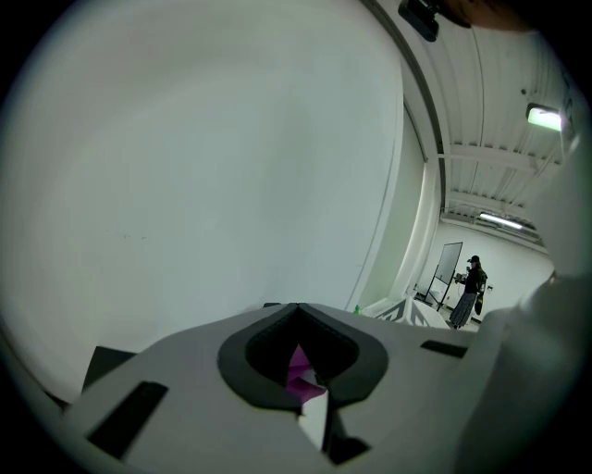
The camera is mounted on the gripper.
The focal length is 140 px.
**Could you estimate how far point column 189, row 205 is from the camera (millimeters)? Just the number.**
173

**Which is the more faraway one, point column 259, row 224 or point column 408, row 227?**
point column 408, row 227

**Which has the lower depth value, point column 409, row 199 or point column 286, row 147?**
point column 286, row 147

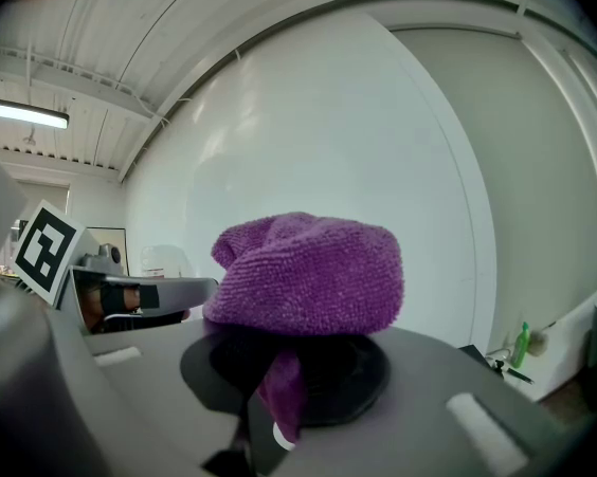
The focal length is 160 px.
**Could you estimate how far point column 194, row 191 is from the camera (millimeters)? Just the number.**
925

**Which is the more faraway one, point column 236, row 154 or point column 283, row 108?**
point column 236, row 154

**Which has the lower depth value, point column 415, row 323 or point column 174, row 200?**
point column 415, row 323

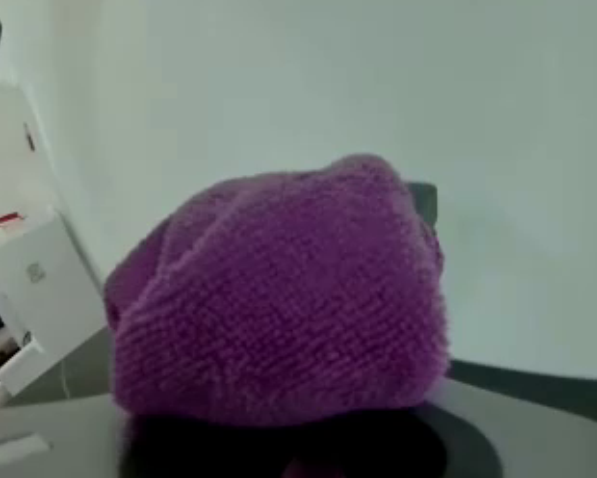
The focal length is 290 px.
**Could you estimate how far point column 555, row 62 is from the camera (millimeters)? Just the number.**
104

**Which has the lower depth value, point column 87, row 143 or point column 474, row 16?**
point column 474, row 16

